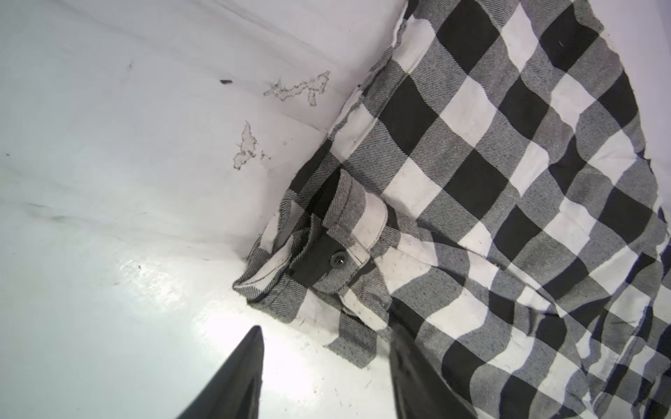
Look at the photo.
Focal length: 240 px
hand lined up w/ the shirt located at (472, 182) to within 2 inches?
Answer: no
Work out how far the gripper fingertips are from the buttoned cuff located at (338, 259).
Answer: 2.4 inches
I need the approach-axis distance from the fingertips to the shirt located at (472, 182).
Answer: 4.7 inches
